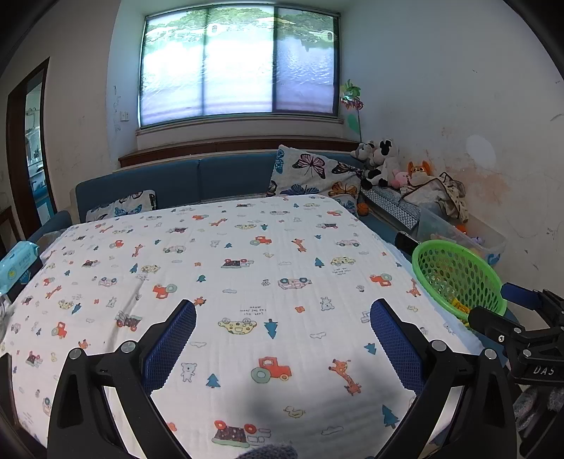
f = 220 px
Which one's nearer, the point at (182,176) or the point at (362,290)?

point at (362,290)

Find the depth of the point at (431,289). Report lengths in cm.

30.9

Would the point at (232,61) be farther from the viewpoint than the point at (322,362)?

yes

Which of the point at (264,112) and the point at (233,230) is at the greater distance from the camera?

point at (264,112)

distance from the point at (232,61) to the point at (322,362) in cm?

230.5

